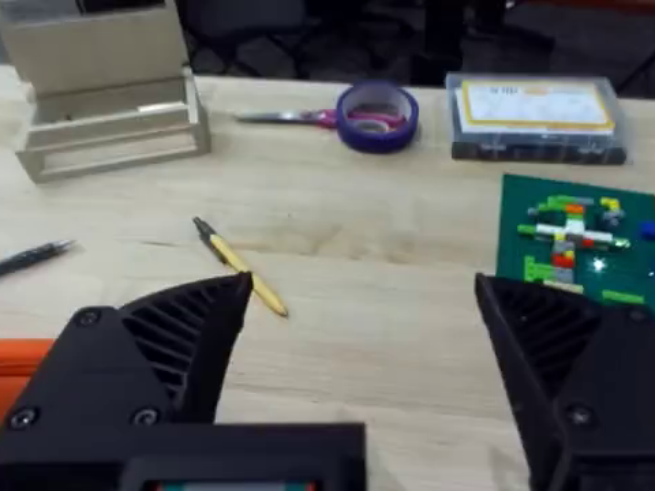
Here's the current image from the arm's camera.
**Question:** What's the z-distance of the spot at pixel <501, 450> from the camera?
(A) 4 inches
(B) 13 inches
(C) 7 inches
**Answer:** (B) 13 inches

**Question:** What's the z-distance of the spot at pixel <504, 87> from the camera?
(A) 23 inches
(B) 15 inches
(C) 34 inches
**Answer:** (A) 23 inches

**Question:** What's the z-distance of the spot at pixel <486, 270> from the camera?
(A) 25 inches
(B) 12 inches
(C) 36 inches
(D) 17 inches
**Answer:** (D) 17 inches

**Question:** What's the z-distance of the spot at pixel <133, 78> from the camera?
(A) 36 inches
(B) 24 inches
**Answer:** (B) 24 inches

